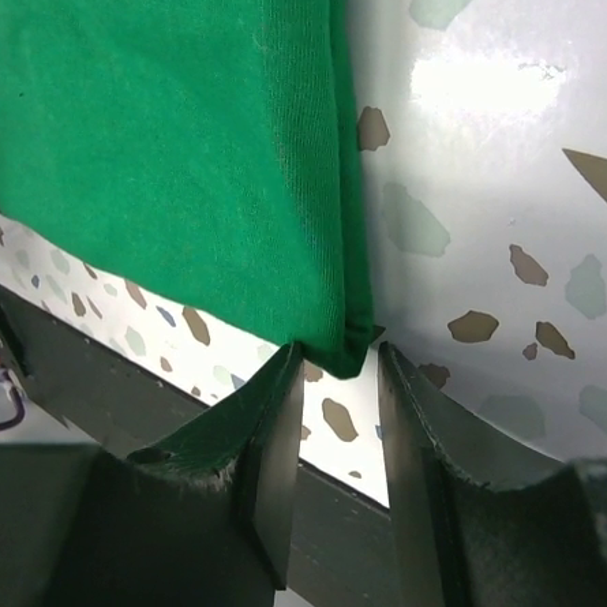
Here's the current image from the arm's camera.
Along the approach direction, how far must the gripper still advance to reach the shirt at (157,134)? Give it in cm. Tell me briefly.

The gripper's remaining advance to be level with the shirt at (157,134) is 4 cm.

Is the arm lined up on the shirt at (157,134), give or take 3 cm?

No

